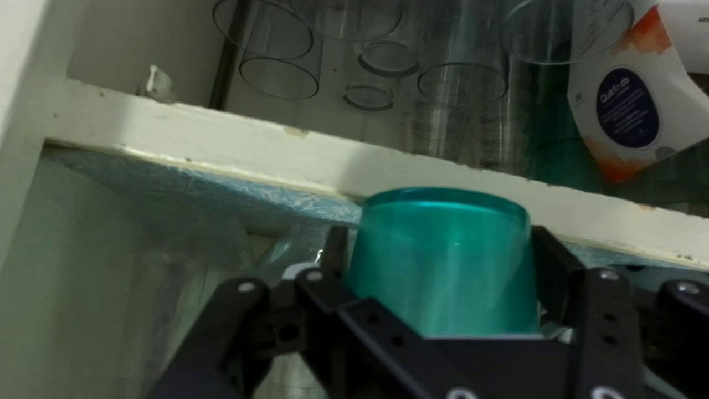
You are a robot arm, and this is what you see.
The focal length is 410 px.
closer one (point x=70, y=371, point x=414, y=45) ... point x=70, y=371
lens-to-point x=339, y=47 distance (centimeters) ... 43.3
more remote of point x=693, y=143 and point x=617, y=211 ... point x=693, y=143
less depth (point x=276, y=78 vs point x=476, y=353) ... point x=476, y=353
point x=70, y=371 → point x=339, y=47 length (centimeters) ... 35.9
